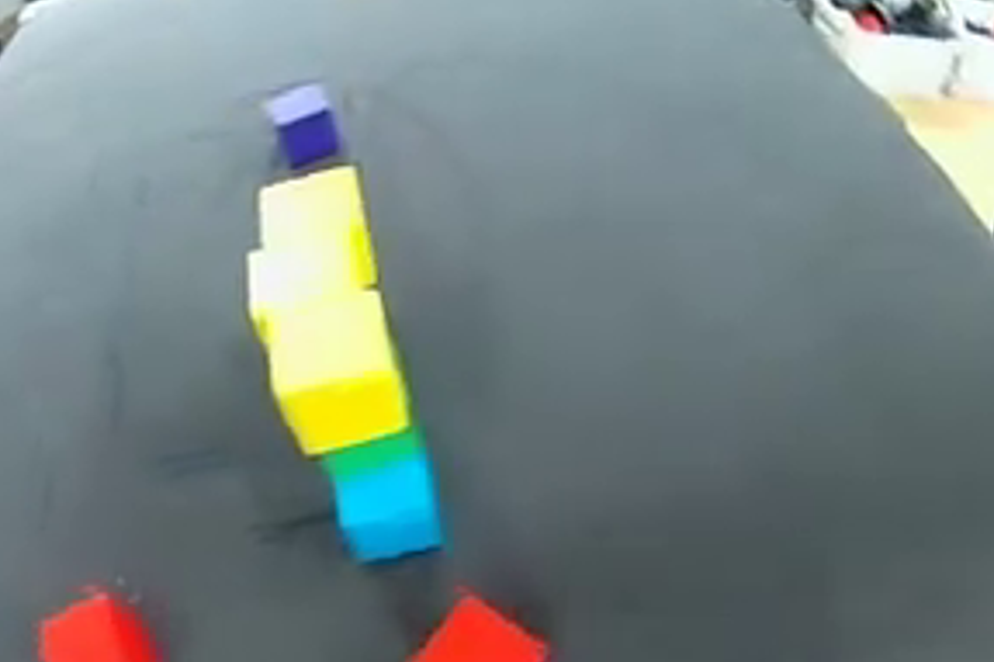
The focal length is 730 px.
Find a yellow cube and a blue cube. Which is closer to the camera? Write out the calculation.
Yellow cube: at (334, 376), depth ≈ 18.5 cm
Blue cube: at (389, 504), depth ≈ 23.2 cm
Depths: 18.5 < 23.2
Answer: yellow cube
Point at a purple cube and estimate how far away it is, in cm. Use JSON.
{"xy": [303, 123], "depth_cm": 35.3}
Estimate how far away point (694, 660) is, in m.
0.229
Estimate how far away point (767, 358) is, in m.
0.290
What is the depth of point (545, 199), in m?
0.347
